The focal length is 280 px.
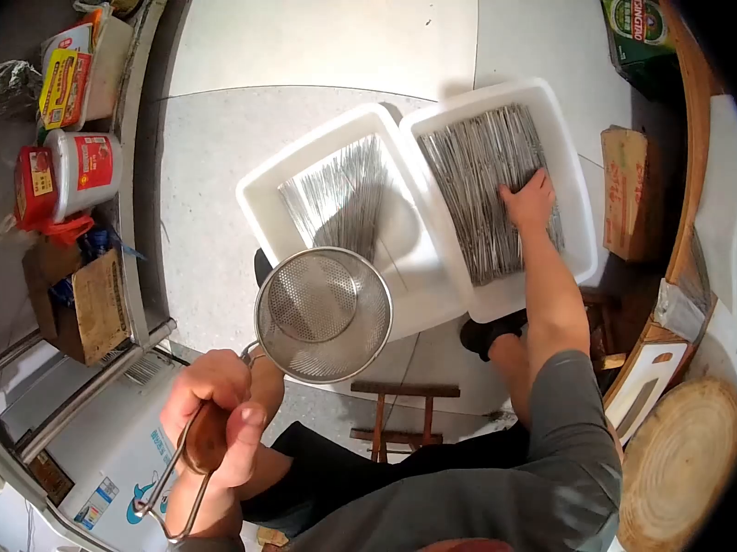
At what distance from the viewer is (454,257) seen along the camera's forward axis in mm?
496

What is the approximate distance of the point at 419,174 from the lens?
441mm

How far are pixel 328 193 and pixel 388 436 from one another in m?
0.73

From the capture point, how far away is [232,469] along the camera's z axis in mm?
132

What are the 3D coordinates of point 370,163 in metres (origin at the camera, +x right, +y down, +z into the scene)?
(0.007, -0.231, 0.550)

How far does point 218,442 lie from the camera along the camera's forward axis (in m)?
0.13

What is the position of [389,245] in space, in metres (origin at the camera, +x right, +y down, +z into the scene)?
(0.045, -0.066, 0.609)

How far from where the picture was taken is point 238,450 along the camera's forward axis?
132 millimetres

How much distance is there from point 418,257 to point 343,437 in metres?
0.67

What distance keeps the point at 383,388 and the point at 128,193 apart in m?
0.85

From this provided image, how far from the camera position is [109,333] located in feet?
1.60

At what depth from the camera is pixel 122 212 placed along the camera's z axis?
47.2 cm

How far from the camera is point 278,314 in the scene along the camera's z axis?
0.44 metres

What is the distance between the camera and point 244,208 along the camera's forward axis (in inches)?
19.19

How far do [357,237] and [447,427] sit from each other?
689 mm

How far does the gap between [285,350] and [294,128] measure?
17.71 inches

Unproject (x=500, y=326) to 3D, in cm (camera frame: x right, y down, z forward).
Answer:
(29.5, 11.0, 57.5)

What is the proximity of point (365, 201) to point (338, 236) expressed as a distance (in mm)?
98
